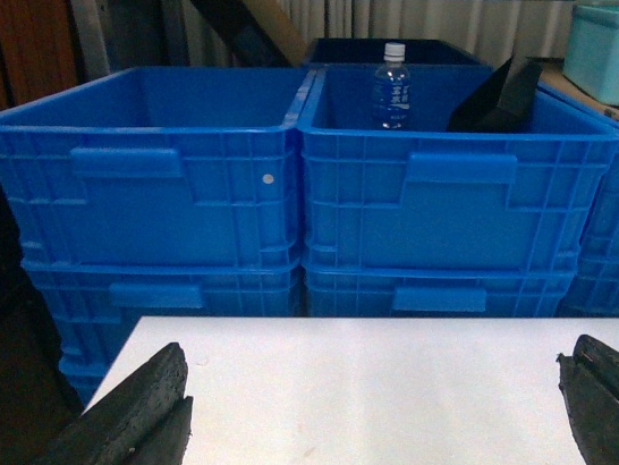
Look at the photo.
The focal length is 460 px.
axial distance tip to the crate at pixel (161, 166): 34 centimetres
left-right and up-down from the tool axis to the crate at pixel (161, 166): Left: 17 centimetres / down: 8 centimetres
